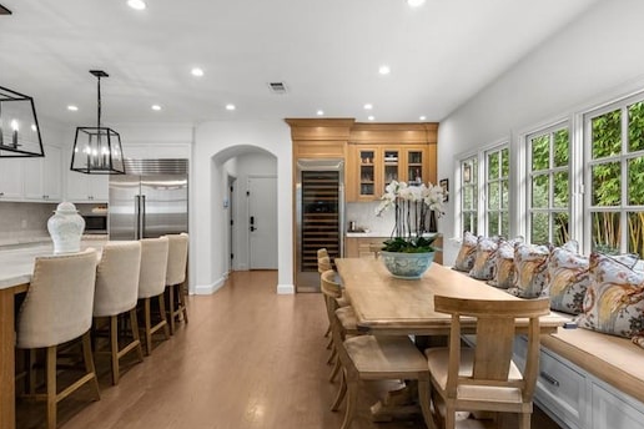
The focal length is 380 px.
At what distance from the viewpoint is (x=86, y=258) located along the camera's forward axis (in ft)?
7.46

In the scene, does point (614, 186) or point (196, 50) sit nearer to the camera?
point (614, 186)

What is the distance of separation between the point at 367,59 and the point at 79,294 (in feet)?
9.74

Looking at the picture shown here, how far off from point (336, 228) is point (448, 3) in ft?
12.4

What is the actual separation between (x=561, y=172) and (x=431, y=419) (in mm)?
2366

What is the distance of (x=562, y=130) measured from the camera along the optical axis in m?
3.17

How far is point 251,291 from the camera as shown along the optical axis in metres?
6.10

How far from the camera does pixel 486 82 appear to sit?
418 cm

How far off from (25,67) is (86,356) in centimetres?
293

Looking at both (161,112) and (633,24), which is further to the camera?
(161,112)

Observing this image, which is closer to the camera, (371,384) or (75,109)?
(371,384)

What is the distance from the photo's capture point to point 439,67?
12.2 ft

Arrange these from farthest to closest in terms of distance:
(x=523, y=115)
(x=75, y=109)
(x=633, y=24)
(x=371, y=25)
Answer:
(x=75, y=109)
(x=523, y=115)
(x=371, y=25)
(x=633, y=24)

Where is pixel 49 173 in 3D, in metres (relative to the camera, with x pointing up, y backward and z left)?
(0.62, -5.72, 4.18)

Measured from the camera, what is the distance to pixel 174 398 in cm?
260

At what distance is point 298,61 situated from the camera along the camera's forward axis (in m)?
3.54

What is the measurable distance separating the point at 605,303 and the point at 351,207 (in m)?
4.52

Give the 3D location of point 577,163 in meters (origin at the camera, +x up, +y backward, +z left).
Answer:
(0.39, -2.95, -1.99)

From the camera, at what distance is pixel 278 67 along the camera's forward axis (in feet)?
12.1

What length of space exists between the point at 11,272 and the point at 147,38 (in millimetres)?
2004

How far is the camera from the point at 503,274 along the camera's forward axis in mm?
3277

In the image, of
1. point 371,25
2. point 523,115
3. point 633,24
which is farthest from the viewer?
point 523,115

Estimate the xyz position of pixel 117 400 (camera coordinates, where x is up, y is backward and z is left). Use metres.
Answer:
(-1.27, -2.57, 1.39)
